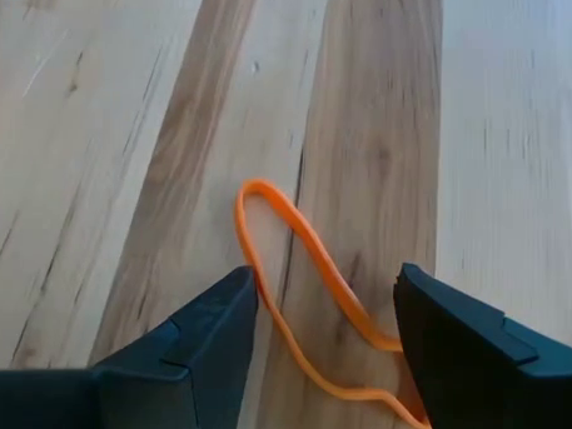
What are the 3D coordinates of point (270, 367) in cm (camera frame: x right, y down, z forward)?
(-0.4, 3.8, 10.0)

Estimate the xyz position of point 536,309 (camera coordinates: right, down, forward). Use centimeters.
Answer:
(6.9, 2.6, 11.0)

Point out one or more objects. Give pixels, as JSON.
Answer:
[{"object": "orange rubber band", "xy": [296, 283]}]

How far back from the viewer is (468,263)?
0.370 feet

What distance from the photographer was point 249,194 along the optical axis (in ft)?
0.37

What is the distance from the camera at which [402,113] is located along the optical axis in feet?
0.41

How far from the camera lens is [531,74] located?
0.443 ft

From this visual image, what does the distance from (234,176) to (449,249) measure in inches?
2.51

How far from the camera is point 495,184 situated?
0.397 feet

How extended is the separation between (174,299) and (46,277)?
3.3cm

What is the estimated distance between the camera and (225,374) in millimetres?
74

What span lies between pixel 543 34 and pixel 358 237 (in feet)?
0.34

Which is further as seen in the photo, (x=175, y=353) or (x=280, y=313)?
(x=280, y=313)

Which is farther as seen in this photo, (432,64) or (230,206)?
(432,64)

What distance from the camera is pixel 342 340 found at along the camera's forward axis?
10.3 centimetres

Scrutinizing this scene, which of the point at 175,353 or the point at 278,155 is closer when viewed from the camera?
the point at 175,353

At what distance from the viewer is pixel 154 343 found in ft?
0.21

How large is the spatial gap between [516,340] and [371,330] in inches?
1.62
